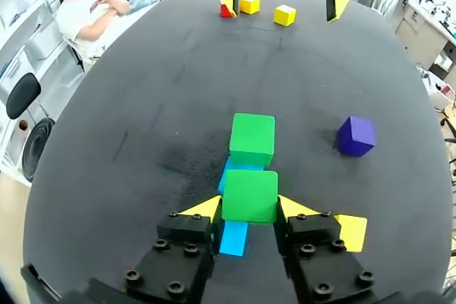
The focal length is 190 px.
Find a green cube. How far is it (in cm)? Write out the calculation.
Position in the image: (251, 190)
Opposite edges: (223, 194), (277, 197)
Size in the image = √((277 - 223)² + (197 - 194)²) = 54 px
Real size ≈ 3.1 cm
Distance from the camera = focal length × real size / size in the image = 190 × 3.1 / 54 = 10.9 cm
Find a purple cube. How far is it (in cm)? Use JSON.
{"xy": [356, 137], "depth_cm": 16.6}
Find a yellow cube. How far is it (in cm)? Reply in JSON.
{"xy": [284, 16], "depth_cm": 30.1}
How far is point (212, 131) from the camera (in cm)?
20.0
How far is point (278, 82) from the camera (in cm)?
23.9
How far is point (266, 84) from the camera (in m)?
0.24
